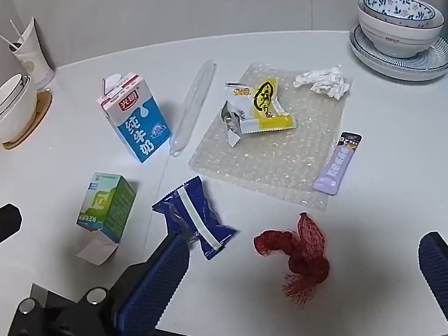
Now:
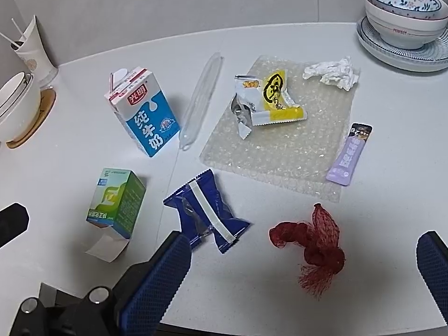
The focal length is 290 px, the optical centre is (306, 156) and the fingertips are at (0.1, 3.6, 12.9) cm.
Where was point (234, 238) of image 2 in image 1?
[220, 245]
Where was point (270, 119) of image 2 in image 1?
[259, 127]
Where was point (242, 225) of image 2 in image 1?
[229, 232]
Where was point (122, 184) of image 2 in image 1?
[112, 189]
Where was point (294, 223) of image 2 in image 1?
[279, 231]
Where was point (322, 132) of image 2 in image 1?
[311, 140]
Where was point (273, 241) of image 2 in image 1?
[258, 249]
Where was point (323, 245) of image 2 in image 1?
[308, 254]
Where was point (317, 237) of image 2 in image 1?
[302, 246]
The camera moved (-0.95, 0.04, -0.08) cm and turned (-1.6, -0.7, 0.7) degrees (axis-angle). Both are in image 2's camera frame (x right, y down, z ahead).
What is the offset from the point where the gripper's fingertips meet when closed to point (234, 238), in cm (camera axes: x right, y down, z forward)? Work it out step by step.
In image 1: (220, 245)
Lens distortion: small
Corrected for the turn = (220, 245) rotated by (1.6, 0.7, -0.7) degrees = (226, 237)
Disparity in x = 226 - 234 = -8 px, too small to triangulate
Depth by eye ≈ 28.7 cm
Right of the camera ≈ -7.4 cm
Down from the camera ≈ 8.5 cm
From the fingertips = (right, down, depth) - fingertips = (-7.4, 8.5, 28.7) - (0.1, 3.6, 12.9) = (-7.5, 4.9, 15.8) cm
Between the fingers? no
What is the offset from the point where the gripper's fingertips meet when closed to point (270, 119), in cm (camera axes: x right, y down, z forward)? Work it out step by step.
In image 1: (259, 127)
Lens distortion: small
Corrected for the turn = (259, 127) rotated by (1.6, 0.7, -0.7) degrees = (262, 119)
Disparity in x = 262 - 270 = -8 px, too small to triangulate
Depth by eye ≈ 35.8 cm
Right of the camera = (x - centre x) · depth / focal length = (270 - 306) · 35.8 / 290 = -4.4 cm
Down from the camera = (y - centre y) · depth / focal length = (119 - 156) · 35.8 / 290 = -4.6 cm
From the fingertips = (right, down, depth) - fingertips = (-4.4, -4.6, 35.8) - (0.1, 3.6, 12.9) = (-4.5, -8.2, 22.9) cm
Between the fingers? no
